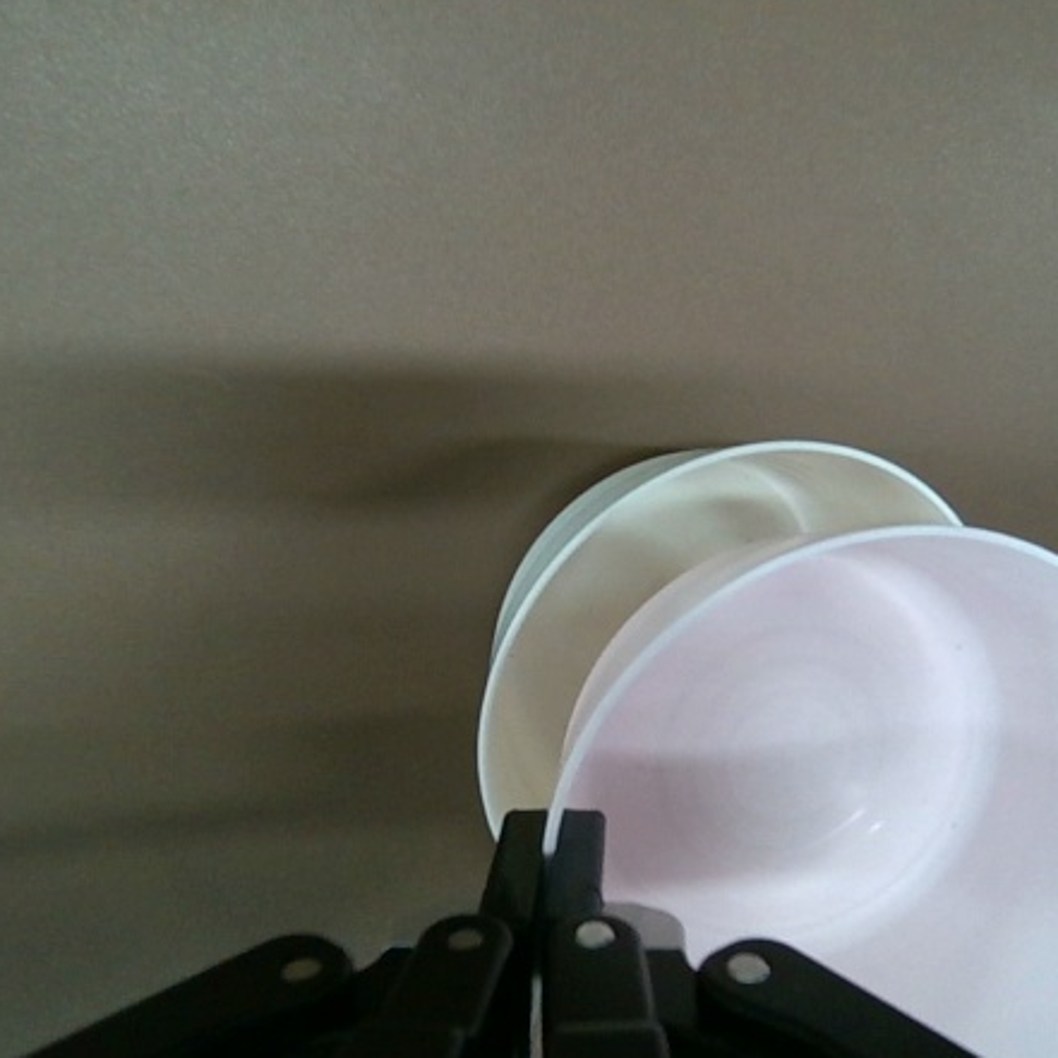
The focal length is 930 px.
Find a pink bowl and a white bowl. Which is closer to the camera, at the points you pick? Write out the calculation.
Pink bowl: pixel (888, 768), depth ≈ 20.0 cm
White bowl: pixel (591, 588), depth ≈ 22.4 cm
Compare the depths: 20.0 < 22.4
Closer to the camera: pink bowl
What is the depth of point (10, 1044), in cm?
21.7
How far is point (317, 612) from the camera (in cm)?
21.1
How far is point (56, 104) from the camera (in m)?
0.170
